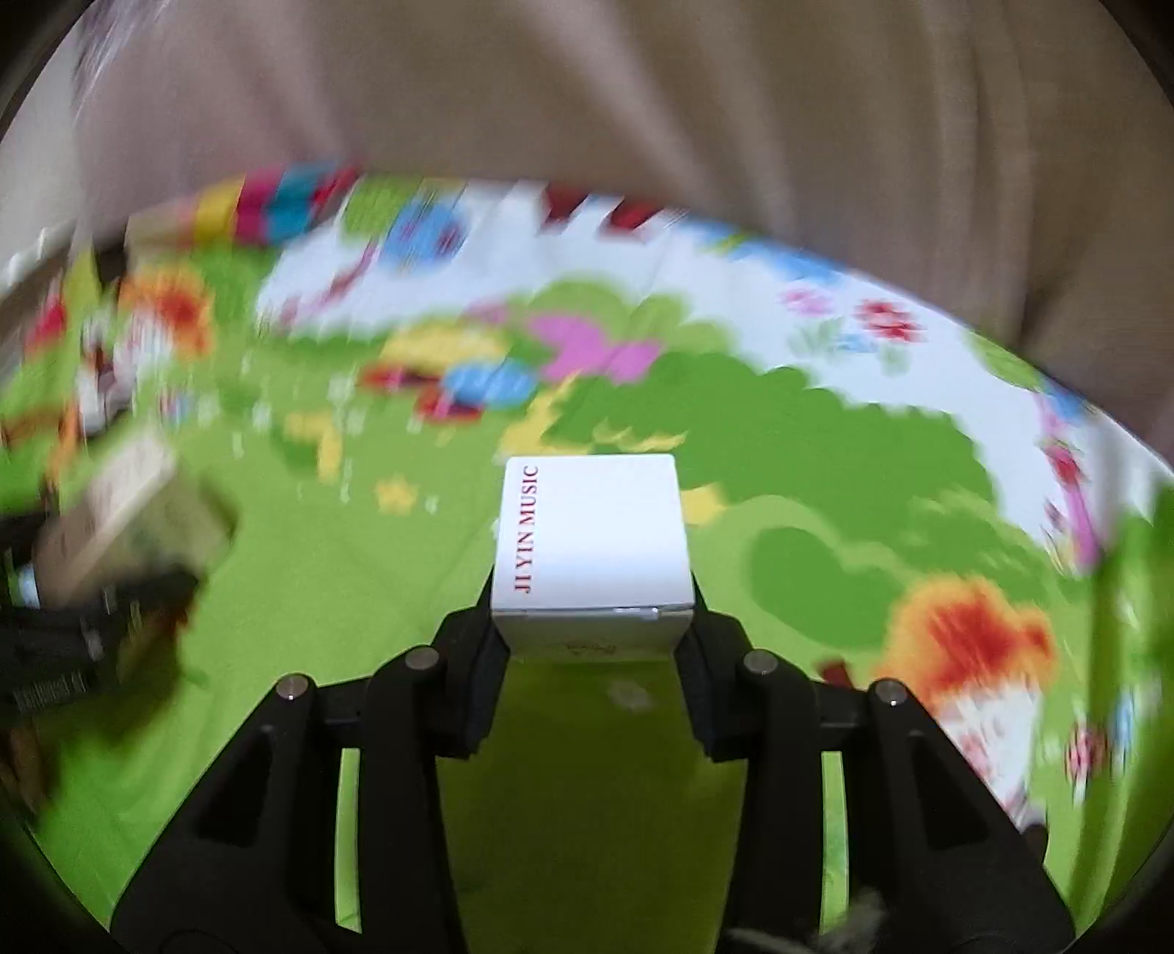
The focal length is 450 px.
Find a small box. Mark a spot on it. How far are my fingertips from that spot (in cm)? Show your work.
Where the fingertips would meet: at (595, 583), depth ≈ 12.9 cm
Small box: at (593, 577), depth ≈ 8.7 cm
Ahead = object depth - fingertip depth = 8.7 - 12.9 = -4.2 cm
Right of the fingertips ≈ -0.1 cm
Down from the fingertips ≈ -1.3 cm
Distance = √(ahead² + right² + down²) = √((-4.2)² + (-0.1)² + (-1.3)²) = 4.4 cm
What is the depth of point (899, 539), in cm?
16.8
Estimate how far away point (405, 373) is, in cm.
24.3
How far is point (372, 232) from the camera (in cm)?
38.2
